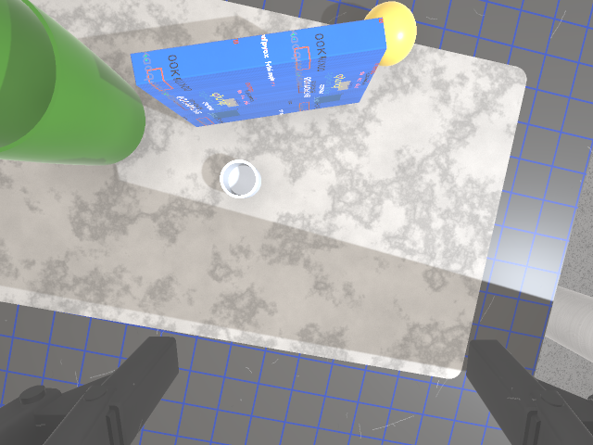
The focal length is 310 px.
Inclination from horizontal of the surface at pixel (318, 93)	90 degrees
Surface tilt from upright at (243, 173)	90 degrees
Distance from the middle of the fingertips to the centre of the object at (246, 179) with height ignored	9.5 cm
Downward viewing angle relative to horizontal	86 degrees
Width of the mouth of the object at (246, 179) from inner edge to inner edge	2.8 cm
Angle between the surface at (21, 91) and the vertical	5 degrees
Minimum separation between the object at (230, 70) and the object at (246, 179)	3.7 cm
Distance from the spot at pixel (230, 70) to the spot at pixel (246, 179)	11.3 cm
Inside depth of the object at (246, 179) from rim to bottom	1.7 cm
